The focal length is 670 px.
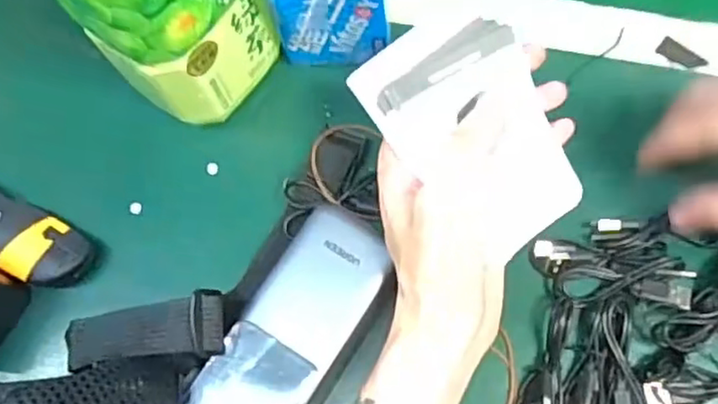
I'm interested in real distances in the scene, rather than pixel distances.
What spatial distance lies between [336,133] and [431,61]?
10.9 centimetres

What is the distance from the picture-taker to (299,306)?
1.097 feet

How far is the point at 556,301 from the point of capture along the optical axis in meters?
0.366

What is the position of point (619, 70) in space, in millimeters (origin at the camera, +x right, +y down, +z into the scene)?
(164, -83, 411)

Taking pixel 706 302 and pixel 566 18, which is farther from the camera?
pixel 566 18

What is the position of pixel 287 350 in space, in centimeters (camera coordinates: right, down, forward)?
(-3.5, 7.3, 32.9)

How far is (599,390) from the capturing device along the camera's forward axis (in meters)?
0.349

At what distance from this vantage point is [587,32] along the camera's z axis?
415mm

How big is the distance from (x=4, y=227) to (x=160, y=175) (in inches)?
3.56

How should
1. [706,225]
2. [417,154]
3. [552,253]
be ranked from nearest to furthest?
[417,154]
[706,225]
[552,253]

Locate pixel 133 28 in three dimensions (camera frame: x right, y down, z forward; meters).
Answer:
(-0.101, -0.078, 0.303)

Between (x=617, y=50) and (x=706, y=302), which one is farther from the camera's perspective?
(x=617, y=50)

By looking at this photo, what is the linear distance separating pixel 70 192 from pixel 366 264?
7.61 inches

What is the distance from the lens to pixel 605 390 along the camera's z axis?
349 mm

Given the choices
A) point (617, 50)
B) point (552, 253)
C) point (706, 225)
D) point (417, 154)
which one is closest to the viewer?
point (417, 154)

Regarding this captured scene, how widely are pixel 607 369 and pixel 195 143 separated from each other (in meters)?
0.272

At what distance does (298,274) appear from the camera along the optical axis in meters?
0.339

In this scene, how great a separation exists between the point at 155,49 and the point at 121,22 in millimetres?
24

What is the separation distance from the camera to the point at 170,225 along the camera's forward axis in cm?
40.8

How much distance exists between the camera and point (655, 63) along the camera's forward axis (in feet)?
1.334

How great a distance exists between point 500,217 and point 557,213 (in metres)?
0.039

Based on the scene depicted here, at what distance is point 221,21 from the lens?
34.6 cm

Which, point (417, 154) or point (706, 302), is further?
point (706, 302)
